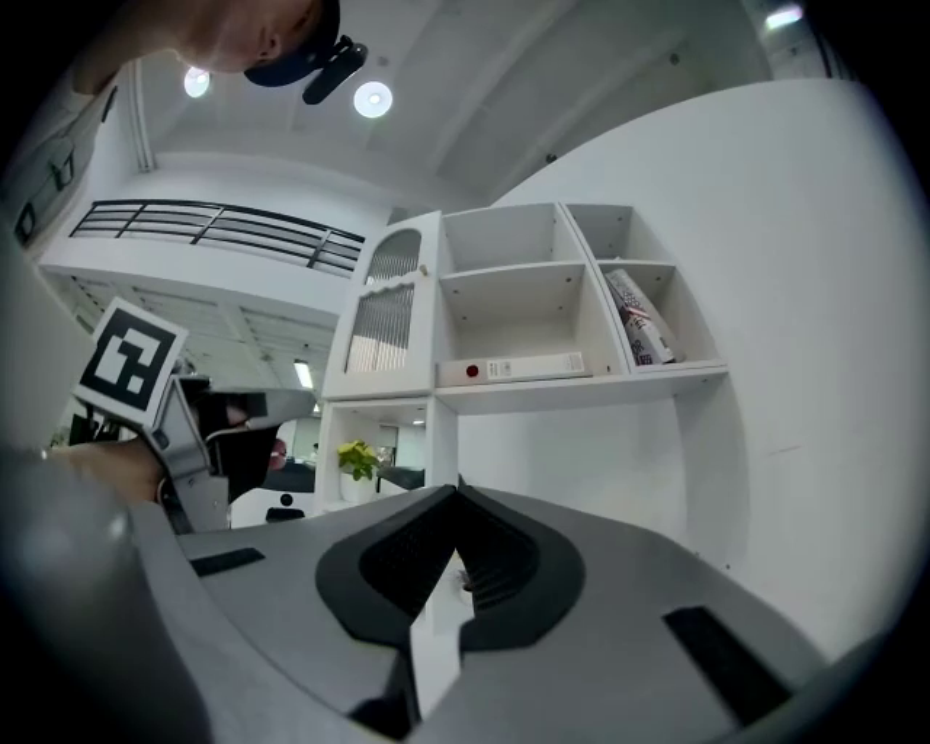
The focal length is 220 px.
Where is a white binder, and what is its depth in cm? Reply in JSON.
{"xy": [516, 368], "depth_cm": 42.8}
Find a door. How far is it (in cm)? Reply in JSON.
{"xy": [385, 313], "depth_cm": 55.0}
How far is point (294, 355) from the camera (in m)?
2.957
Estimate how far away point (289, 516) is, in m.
0.679
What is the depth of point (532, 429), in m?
1.061
